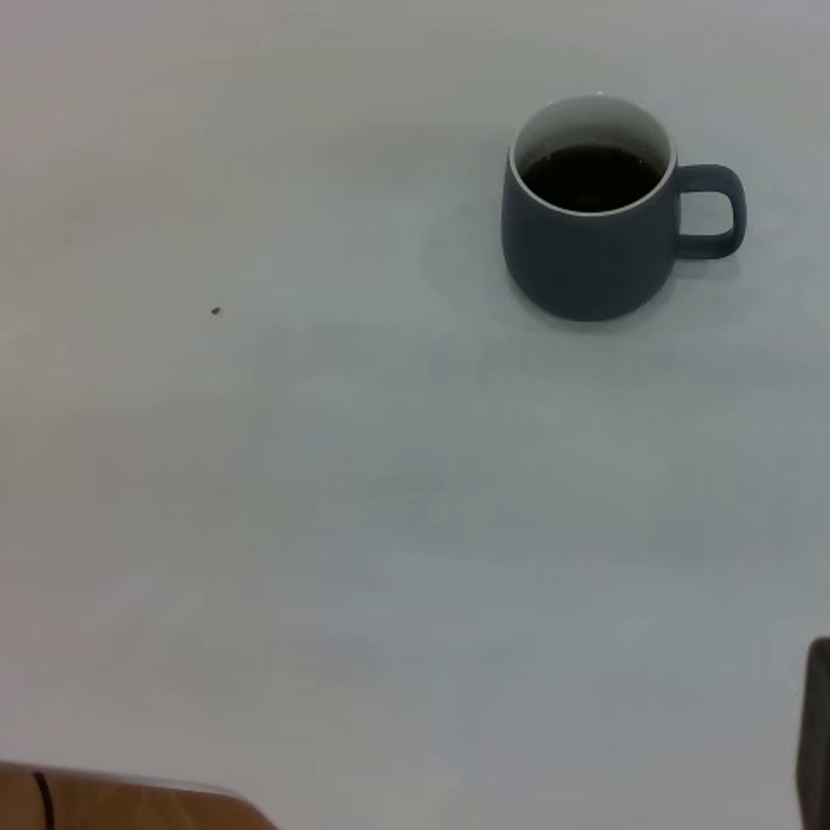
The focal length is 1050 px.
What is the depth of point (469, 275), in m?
0.584
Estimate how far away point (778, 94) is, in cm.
65.2
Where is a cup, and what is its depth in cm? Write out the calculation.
Location: (585, 267)
Edges: (553, 102), (660, 287)
Apparent size = √((660 − 553)² + (287 − 102)²) = 214 px
True size ≈ 11.0 cm
Depth = focal length × true size / apparent size = 1050 × 11.0 / 214 = 54.0 cm
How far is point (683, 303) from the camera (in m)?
0.574
